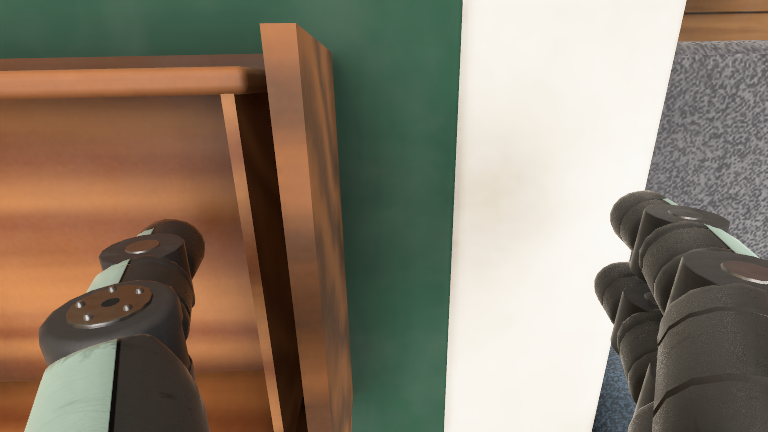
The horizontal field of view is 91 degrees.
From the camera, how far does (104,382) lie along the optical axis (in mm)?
66

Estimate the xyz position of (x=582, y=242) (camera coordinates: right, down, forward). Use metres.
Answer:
(0.115, 0.015, 0.218)

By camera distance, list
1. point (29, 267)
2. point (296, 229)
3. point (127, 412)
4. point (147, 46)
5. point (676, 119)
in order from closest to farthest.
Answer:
point (127, 412)
point (296, 229)
point (147, 46)
point (29, 267)
point (676, 119)

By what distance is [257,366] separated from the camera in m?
0.217

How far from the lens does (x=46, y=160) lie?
6.83 inches

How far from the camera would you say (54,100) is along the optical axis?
0.165m

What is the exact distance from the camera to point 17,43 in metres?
0.165

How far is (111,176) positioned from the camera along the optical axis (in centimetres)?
17.7

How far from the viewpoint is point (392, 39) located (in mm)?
171

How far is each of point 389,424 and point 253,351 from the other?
10.4 centimetres

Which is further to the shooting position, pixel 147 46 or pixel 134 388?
pixel 147 46

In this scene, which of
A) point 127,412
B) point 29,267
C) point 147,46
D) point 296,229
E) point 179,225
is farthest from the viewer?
point 29,267

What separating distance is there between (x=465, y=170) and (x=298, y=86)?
0.129 meters

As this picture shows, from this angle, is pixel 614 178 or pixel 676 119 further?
pixel 676 119

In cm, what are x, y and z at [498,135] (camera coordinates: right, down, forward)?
(5.9, -4.2, 19.5)

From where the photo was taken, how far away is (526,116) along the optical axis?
193mm

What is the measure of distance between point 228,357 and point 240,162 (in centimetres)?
14.1

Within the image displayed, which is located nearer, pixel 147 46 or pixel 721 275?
pixel 721 275

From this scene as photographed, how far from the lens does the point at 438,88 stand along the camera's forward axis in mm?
179

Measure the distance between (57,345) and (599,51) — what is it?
22.8 cm

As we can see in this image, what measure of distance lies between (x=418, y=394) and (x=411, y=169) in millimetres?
146

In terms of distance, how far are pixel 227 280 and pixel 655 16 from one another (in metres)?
0.248

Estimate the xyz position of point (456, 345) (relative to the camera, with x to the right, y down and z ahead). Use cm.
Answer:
(4.6, 8.2, 23.9)
